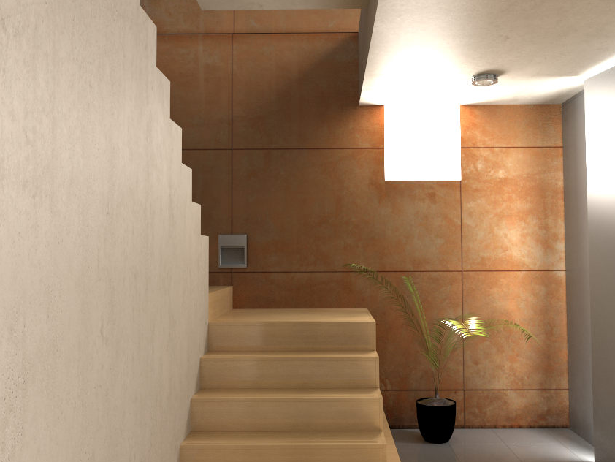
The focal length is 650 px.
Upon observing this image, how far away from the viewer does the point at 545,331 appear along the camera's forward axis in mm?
4997

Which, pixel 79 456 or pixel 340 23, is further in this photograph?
pixel 340 23

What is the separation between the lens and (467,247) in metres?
5.04

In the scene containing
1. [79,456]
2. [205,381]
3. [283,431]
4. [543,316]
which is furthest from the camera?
[543,316]

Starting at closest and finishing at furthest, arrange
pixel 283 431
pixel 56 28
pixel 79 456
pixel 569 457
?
pixel 56 28
pixel 79 456
pixel 283 431
pixel 569 457

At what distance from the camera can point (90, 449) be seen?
2.11 meters

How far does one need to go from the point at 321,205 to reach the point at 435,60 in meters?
1.60

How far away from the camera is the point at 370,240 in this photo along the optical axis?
5073 mm

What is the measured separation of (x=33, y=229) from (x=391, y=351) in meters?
3.72

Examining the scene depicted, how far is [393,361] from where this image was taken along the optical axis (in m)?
5.03

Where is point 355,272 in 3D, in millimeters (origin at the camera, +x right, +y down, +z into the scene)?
(352, 303, 4754)

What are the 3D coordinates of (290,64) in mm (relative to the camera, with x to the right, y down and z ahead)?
(-136, -1324, 5147)

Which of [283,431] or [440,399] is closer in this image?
[283,431]

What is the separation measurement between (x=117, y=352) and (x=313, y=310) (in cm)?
265

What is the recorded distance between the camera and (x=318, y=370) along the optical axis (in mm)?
3810

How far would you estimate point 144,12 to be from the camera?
271 centimetres

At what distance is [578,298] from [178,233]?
3064mm

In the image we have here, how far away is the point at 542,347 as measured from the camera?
16.4 feet

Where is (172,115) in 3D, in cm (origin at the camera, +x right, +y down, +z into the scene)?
(-108, -92, 516)

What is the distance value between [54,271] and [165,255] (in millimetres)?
1213

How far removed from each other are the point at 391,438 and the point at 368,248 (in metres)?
1.56

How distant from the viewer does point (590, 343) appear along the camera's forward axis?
14.9 feet

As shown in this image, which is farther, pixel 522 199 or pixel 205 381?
pixel 522 199
